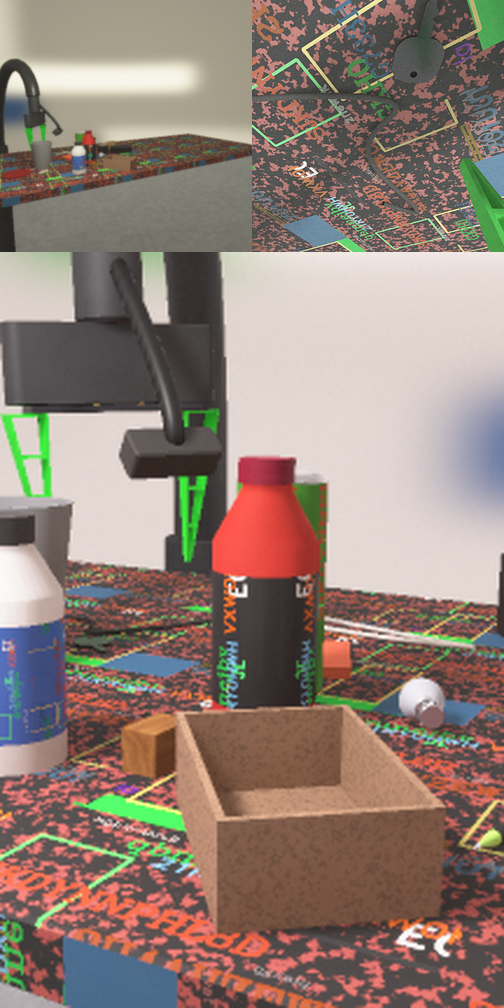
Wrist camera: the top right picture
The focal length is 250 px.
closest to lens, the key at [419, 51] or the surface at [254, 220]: key at [419, 51]
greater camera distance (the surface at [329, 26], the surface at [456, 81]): surface at [456, 81]
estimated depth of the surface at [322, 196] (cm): 22
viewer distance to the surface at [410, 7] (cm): 12
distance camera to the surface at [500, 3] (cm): 13
